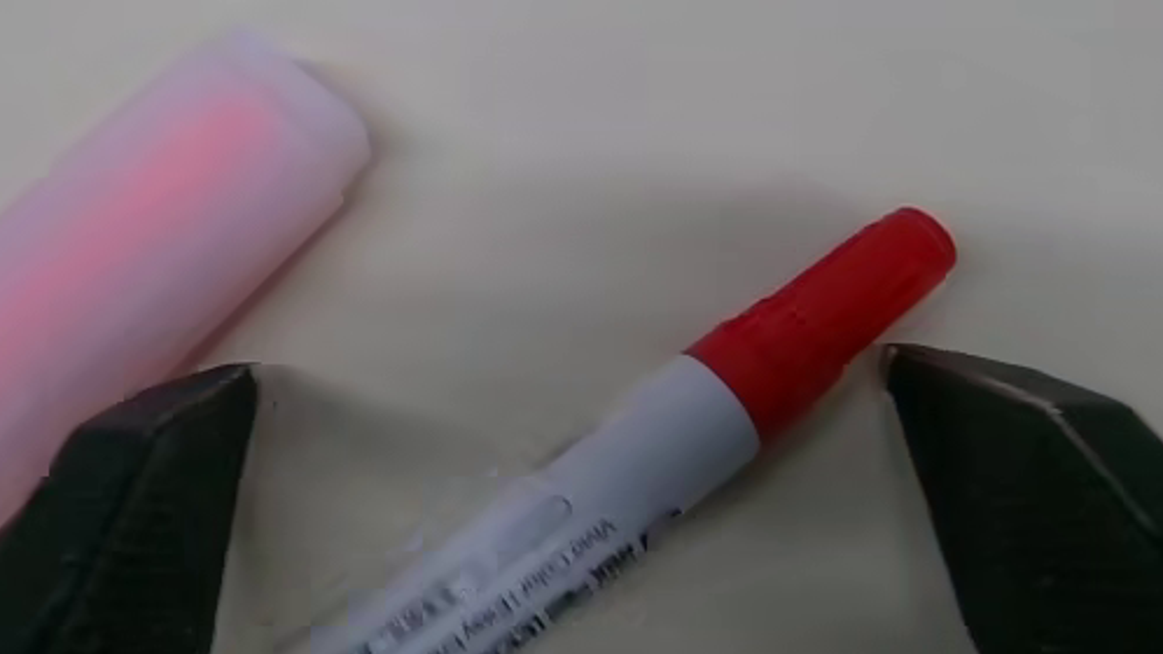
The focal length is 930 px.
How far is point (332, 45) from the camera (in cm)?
12.3
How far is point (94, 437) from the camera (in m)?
0.07
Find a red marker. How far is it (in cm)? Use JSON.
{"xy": [778, 342], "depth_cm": 9.7}
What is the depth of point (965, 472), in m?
0.08
